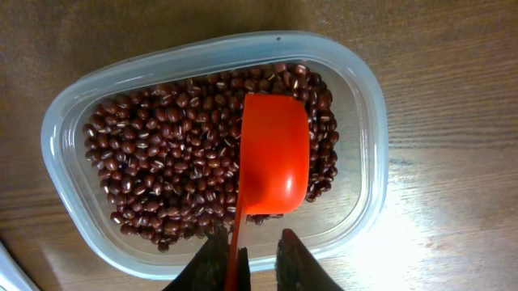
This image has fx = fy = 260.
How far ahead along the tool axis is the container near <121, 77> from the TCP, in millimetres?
~43 millimetres
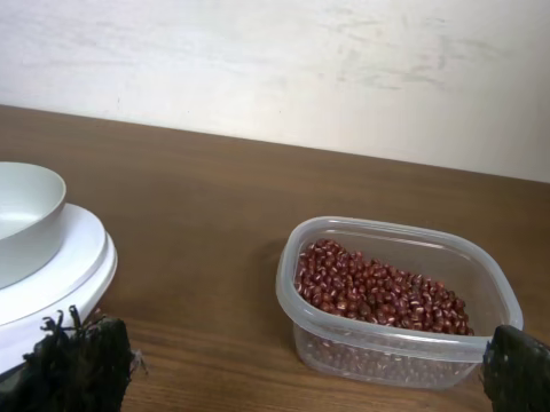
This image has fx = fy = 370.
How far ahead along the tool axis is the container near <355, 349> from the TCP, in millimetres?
~102 millimetres
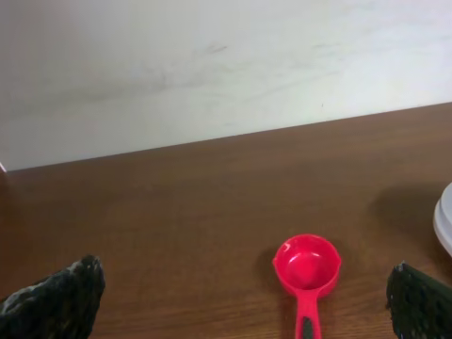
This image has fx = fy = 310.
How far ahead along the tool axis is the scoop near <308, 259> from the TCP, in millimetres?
~165 millimetres
